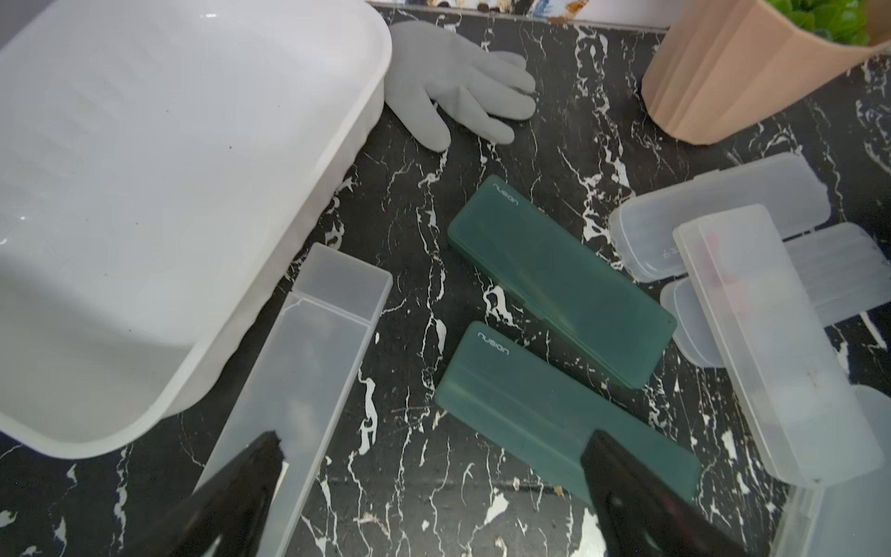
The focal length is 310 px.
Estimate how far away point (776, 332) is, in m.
0.241
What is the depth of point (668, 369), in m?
0.273
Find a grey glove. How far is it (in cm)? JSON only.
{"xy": [441, 68], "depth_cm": 30.2}
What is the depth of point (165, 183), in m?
0.281
